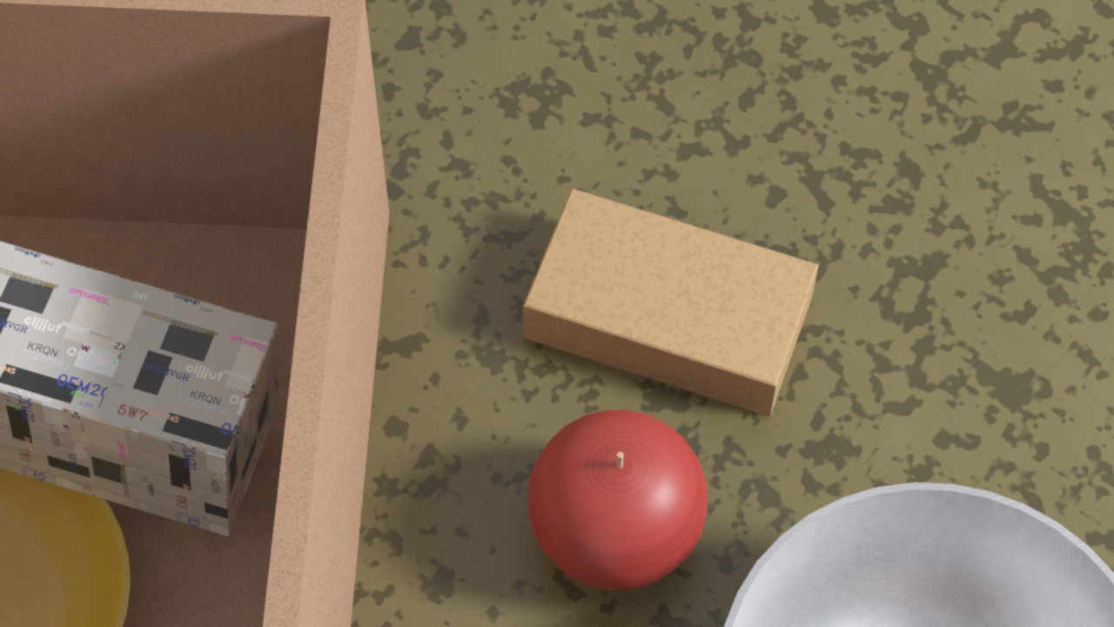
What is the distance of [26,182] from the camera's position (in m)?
1.051

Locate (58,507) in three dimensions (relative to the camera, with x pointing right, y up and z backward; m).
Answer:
(-0.207, -0.080, -0.996)

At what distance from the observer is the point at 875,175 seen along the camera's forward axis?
109.3cm

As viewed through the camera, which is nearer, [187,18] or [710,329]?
[187,18]

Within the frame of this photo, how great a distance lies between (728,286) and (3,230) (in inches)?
12.82

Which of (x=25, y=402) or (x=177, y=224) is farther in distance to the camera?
(x=177, y=224)

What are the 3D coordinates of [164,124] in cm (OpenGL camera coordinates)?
(-16.4, 7.9, -100.3)

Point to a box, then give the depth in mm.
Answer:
(669, 301), 1027 mm

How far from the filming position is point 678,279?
1032 mm

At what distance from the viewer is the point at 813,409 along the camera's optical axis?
40.87 inches

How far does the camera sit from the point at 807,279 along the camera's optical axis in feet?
3.386

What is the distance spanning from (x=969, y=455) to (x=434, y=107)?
292mm

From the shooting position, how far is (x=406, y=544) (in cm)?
100.8

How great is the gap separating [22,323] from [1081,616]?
1.421 ft

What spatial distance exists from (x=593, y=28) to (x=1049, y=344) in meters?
0.259

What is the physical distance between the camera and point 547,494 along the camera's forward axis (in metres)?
0.959

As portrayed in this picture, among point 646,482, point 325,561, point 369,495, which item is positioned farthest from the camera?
point 369,495

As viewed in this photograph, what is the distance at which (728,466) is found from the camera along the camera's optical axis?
3.364 ft
